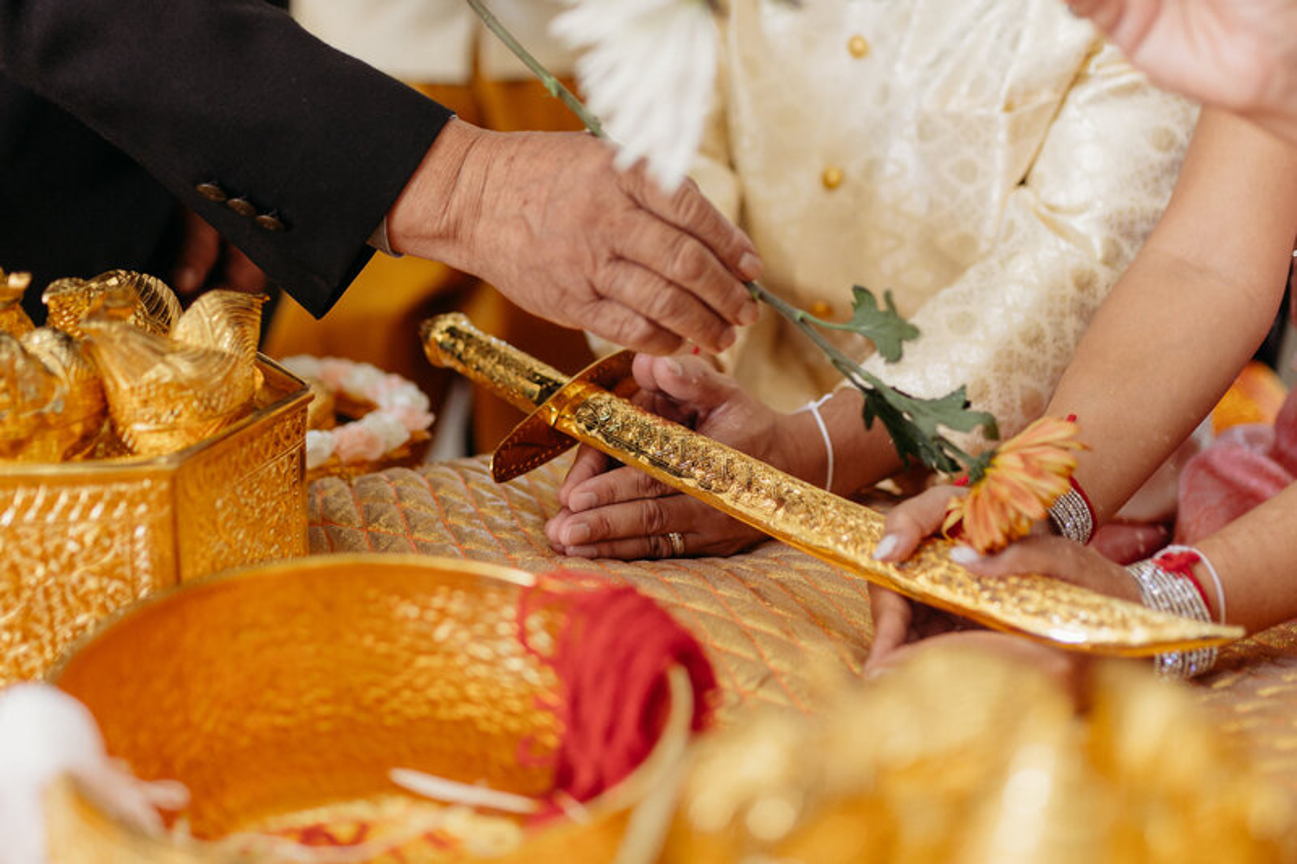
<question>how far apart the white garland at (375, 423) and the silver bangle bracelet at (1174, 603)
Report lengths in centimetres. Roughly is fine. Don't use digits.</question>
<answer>fifty-eight centimetres</answer>
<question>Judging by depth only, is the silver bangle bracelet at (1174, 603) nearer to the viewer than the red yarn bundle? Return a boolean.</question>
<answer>false</answer>
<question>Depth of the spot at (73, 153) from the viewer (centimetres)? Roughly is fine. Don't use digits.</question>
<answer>one hundred seventeen centimetres</answer>
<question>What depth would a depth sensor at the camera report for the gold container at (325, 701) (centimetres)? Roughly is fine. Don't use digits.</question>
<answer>sixty-nine centimetres</answer>
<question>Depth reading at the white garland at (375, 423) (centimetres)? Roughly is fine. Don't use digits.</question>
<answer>one hundred nineteen centimetres</answer>
